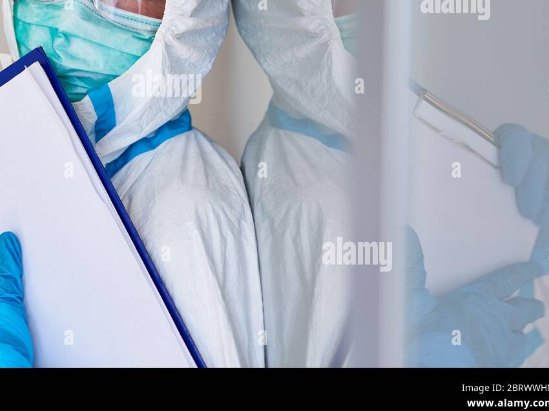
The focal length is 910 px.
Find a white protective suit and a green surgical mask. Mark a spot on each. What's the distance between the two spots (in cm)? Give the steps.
White protective suit: pixel (132, 106), depth ~ 87.1 cm
Green surgical mask: pixel (79, 36), depth ~ 86.1 cm
Gap across the image ~ 8.2 cm
Depth gap = 87.1 - 86.1 = 1.0 cm
Total distance = sqrt(gap across the image**2 + depth gap**2) = sqrt(8.2**2 + 1.0**2) = 8.3 cm
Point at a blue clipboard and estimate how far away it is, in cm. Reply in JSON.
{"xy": [90, 153], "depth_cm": 79.9}
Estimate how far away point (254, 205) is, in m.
0.867
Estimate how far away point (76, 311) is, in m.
0.780
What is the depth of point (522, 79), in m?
0.503
